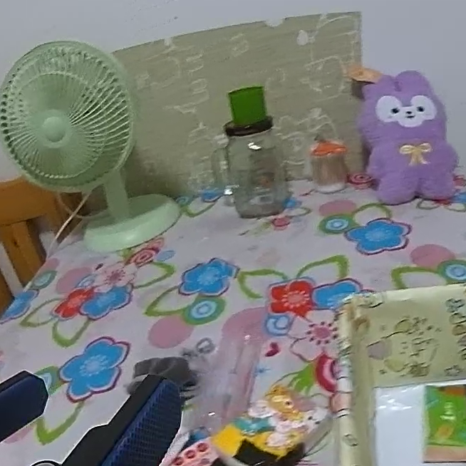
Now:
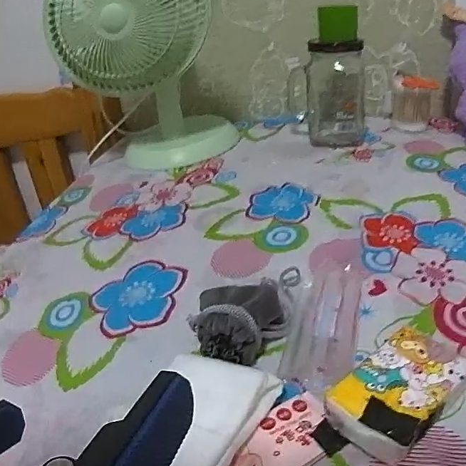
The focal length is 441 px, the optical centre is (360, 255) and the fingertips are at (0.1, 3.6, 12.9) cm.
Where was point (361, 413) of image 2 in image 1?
[236, 452]
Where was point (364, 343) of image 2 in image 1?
[256, 397]
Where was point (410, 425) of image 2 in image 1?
[272, 460]
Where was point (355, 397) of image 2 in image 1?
[232, 441]
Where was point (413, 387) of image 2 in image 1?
[279, 431]
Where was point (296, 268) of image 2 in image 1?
[209, 339]
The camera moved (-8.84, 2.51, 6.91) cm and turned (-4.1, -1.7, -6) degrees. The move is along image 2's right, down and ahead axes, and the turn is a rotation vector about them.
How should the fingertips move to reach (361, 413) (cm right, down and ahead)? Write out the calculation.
In image 1: (236, 452)
Lens distortion: too large to triangulate
Estimated depth ≈ 20.8 cm
Right of the camera ≈ 0.1 cm
Down from the camera ≈ 7.8 cm
From the fingertips = (right, down, depth) − fingertips = (0.1, 7.8, 20.8) − (0.1, 3.6, 12.9) = (0.0, 4.2, 7.9) cm
Is that point where the fingertips would close? no
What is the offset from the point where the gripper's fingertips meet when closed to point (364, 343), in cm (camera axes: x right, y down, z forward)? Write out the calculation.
In image 1: (256, 397)
Lens distortion: too large to triangulate
Estimated depth ≈ 28.5 cm
Right of the camera = (x − centre x) × depth / focal length = (364 − 360) × 28.5 / 441 = 0.3 cm
Down from the camera = (y − centre y) × depth / focal length = (343 − 255) × 28.5 / 441 = 5.7 cm
From the fingertips = (right, down, depth) − fingertips = (0.3, 5.7, 28.5) − (0.1, 3.6, 12.9) = (0.2, 2.1, 15.6) cm
Is that point where the fingertips would close? no
